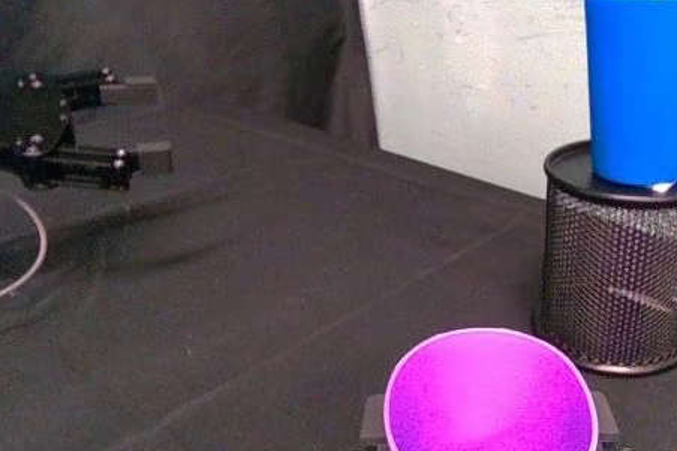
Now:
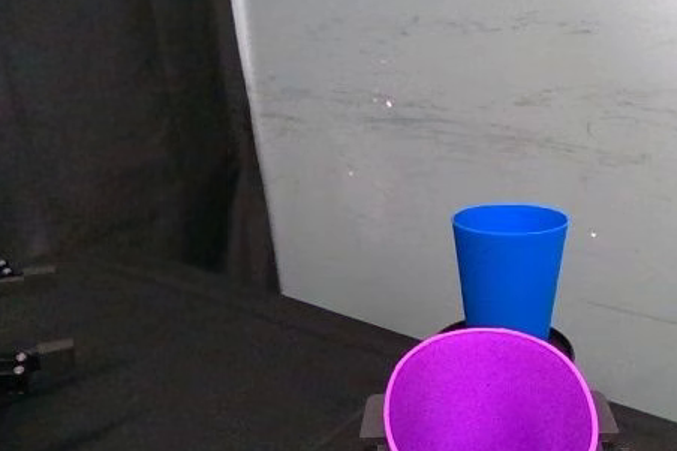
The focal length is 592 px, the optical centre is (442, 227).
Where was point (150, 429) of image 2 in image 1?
[249, 253]
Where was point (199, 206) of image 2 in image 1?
[304, 72]
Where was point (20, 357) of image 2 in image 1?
[120, 153]
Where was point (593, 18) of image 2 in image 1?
out of view
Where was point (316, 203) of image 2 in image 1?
[420, 73]
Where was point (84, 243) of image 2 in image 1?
[195, 101]
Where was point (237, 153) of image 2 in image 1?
[341, 19]
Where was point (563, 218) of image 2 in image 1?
out of view
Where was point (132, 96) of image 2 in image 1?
out of view
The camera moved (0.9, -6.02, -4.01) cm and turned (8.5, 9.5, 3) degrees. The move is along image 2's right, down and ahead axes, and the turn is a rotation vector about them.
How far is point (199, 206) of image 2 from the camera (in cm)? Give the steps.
In image 1: (304, 72)
Lens distortion: small
With the camera's turn undone = (304, 72) rotated by (-8.5, -9.5, -3) degrees = (195, 167)
Parallax in y = 167 - 206 = -39 px
Pixels from centre = 167 - 227 = -60 px
Depth = (focal length * move down - pixels from centre * move ahead) / parallax = (592 * (-6.02) - (-60) * (-4.01)) / (-39) = (-3563.84 - 240.6) / (-39) = -3804.44 / (-39) = 97.5 cm
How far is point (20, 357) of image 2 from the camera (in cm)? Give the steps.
In image 1: (120, 153)
Lens distortion: small
With the camera's turn undone = (120, 153) rotated by (-8.5, -9.5, -3) degrees = (-20, 259)
Parallax in y = 259 - 357 = -98 px
Pixels from centre = 259 - 227 = 32 px
Depth = (focal length * move down - pixels from centre * move ahead) / parallax = (592 * (-6.02) - 32 * (-4.01)) / (-98) = (-3563.84 - (-128.32)) / (-98) = -3435.52 / (-98) = 35.1 cm
